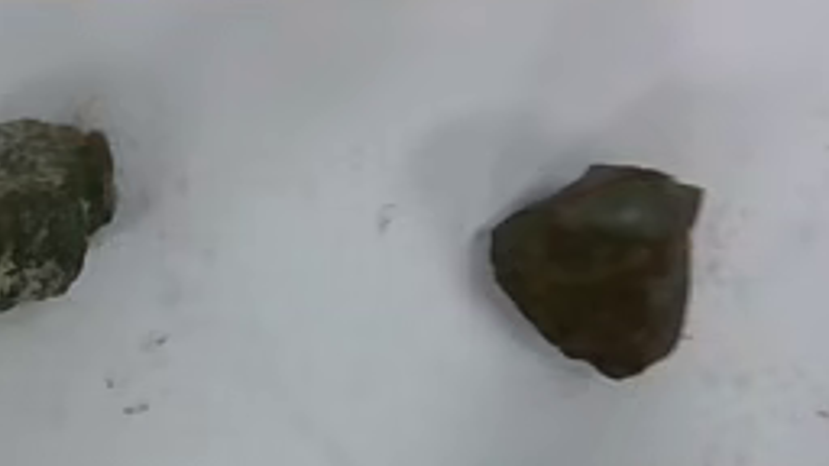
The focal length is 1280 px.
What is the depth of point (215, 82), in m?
0.16
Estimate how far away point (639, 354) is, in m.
0.15
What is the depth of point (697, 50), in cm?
16.1
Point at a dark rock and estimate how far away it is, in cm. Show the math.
Position in the image: (590, 260)
Edge pixels: (492, 256), (688, 282)
Size in the image = sqrt((688 - 492)^2 + (282 - 256)^2) = 198 px
Physical size: about 2.3 cm
Distance = focal length * physical size / size in the image = 1280 * 2.3 / 198 = 14.9 cm
